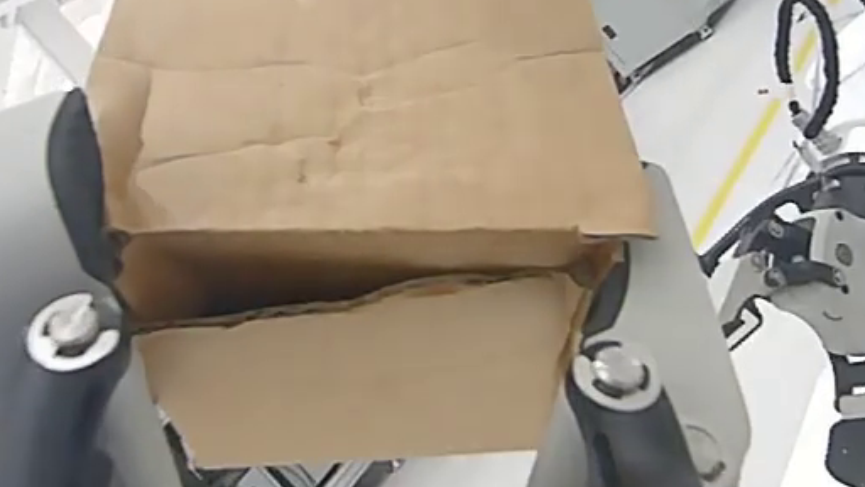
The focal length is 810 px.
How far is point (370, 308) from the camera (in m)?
0.108
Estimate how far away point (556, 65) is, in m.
0.122
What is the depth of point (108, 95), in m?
0.120
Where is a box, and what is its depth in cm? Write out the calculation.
Pixel: (364, 134)
Edges: (108, 198), (637, 160)
Size in the image = √((637 - 108)² + (198 - 160)²) = 530 px
Physical size ≈ 7.3 cm
Distance from the camera = focal length × physical size / size in the image = 810 × 7.3 / 530 = 11.2 cm
